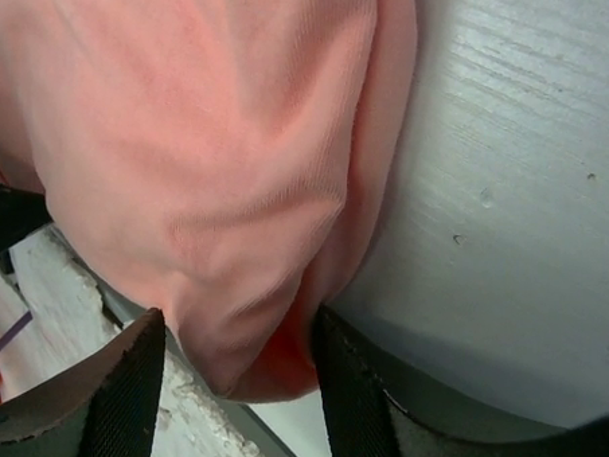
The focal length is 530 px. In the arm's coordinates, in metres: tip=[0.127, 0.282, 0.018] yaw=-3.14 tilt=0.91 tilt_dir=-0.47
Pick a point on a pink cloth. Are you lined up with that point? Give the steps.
Pink cloth: at (192, 75)
Spot straight below the gripper: (242, 308)
Gap right in the picture ≈ -0.008 m
Gap up in the picture ≈ 0.063 m
Picture right, in the arm's axes = (cos(yaw), sin(yaw)) = (cos(-3.14), sin(-3.14)) = (-1.000, -0.002)
Picture up, in the arm's axes = (-sin(yaw), cos(yaw)) = (0.002, -1.000)
Move = gap right × picture right + gap up × picture up = -0.008 × (-1.000, -0.002) + 0.063 × (0.002, -1.000) = (0.008, -0.063) m
New position = tip + move = (0.127, 0.282) + (0.008, -0.063) = (0.135, 0.219) m
Length of the move = √(0.008² + (-0.063)²) = 0.064 m
Lined up (within 0.02 m)? 0.064 ≥ 0.02, so no
